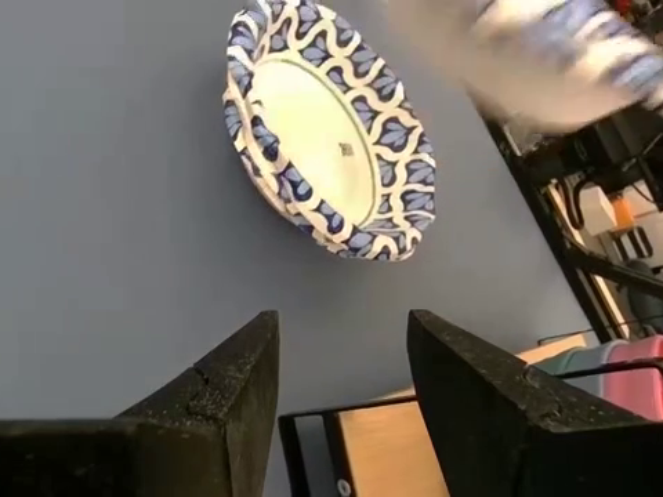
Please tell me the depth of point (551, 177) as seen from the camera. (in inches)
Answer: Around 26.1 inches
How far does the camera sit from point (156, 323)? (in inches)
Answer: Around 8.4 inches
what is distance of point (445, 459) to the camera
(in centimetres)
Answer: Around 8.6 centimetres
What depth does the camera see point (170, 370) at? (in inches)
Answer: Around 8.2 inches
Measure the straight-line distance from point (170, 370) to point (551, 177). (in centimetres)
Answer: Around 62.1 centimetres
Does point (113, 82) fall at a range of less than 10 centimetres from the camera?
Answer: No
